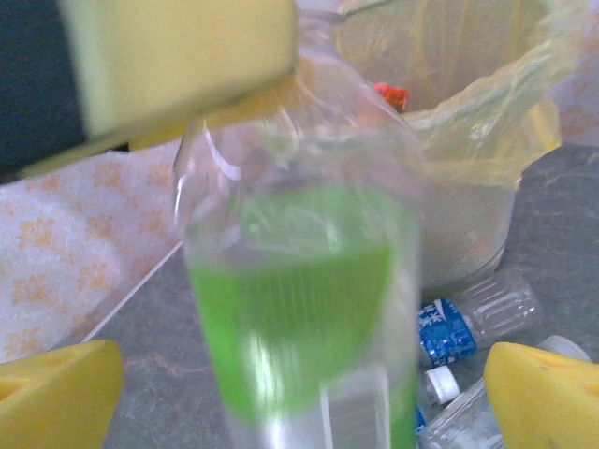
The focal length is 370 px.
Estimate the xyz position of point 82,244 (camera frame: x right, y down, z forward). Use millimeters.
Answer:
(-384, 40, 633)

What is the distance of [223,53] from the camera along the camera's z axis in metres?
0.068

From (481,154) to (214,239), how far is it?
22.3 cm

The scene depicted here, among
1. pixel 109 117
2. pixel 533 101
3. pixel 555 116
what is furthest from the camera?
pixel 555 116

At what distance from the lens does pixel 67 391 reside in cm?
7.3

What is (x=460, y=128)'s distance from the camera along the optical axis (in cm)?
22.7

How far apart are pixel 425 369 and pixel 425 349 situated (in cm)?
2.4

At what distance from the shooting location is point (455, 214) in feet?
1.027

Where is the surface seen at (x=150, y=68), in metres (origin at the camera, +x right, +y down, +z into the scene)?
(-0.026, -0.026, 0.062)

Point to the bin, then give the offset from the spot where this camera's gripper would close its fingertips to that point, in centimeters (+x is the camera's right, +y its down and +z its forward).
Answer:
(487, 84), offset (11.3, -12.0, 13.0)

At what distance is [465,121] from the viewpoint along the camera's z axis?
0.225 metres

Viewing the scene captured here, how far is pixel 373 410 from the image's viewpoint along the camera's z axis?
0.090m

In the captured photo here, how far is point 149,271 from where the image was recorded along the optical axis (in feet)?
2.254

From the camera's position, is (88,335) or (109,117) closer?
(109,117)

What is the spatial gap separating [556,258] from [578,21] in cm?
28.4

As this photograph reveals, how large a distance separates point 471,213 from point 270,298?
28.3cm

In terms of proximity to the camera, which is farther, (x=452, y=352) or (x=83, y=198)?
(x=83, y=198)

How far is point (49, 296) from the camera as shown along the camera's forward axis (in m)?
0.614
